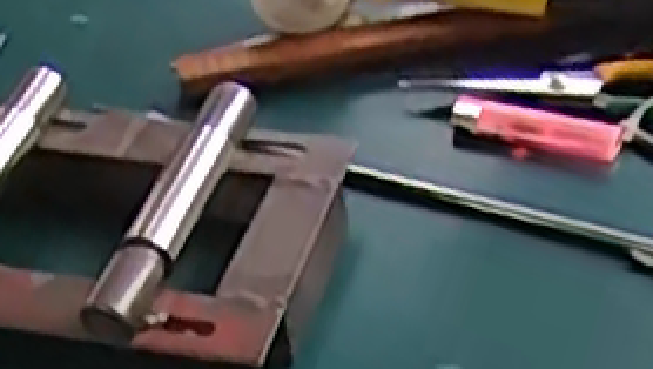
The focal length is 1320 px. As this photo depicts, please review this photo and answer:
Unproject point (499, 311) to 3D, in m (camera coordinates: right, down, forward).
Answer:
(0.070, 0.052, 0.538)

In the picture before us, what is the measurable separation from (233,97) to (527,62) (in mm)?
152

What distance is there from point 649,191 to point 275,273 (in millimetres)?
170

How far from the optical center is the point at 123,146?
59.5 cm

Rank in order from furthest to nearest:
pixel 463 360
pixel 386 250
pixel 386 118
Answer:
1. pixel 386 118
2. pixel 386 250
3. pixel 463 360

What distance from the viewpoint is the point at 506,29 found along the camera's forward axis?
65.3 centimetres

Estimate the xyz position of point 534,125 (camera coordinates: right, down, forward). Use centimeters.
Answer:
(9.5, -2.7, 60.6)

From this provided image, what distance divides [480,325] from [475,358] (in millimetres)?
18

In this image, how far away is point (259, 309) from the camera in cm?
50.7

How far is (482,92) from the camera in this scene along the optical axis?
24.95 inches

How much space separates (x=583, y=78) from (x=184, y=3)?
0.848ft

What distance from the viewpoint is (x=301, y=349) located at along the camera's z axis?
530 mm

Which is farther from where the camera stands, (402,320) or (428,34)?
(428,34)

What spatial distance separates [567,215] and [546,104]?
77 millimetres

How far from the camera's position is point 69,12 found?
0.74m

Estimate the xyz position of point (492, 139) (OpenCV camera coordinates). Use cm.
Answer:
(7.7, -2.1, 61.3)

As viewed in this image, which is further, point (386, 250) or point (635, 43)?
point (635, 43)

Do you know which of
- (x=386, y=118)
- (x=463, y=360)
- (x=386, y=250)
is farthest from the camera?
(x=386, y=118)

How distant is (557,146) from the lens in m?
0.60

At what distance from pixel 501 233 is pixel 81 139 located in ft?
0.64

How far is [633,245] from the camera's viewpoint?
0.55m

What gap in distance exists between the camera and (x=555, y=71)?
637mm
